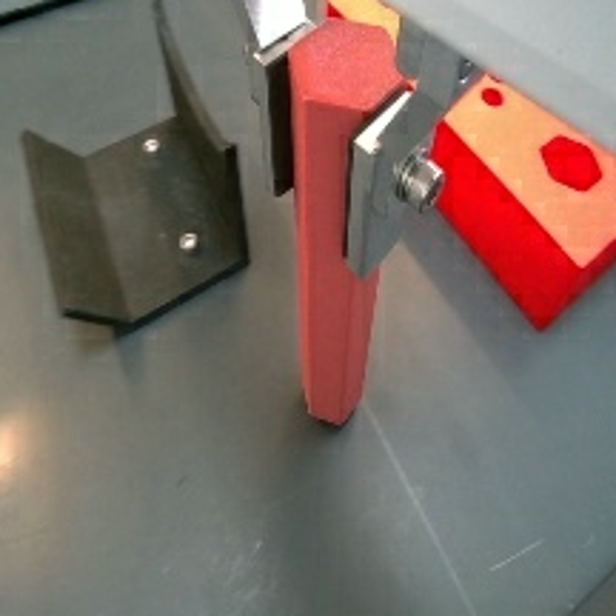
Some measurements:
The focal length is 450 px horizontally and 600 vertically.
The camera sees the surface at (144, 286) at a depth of 270 mm.
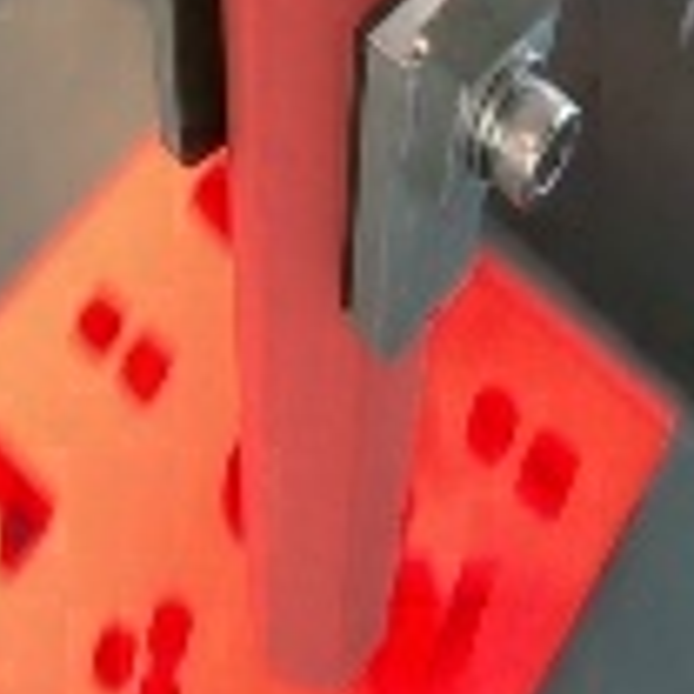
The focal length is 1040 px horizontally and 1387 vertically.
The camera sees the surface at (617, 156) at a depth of 449 mm.
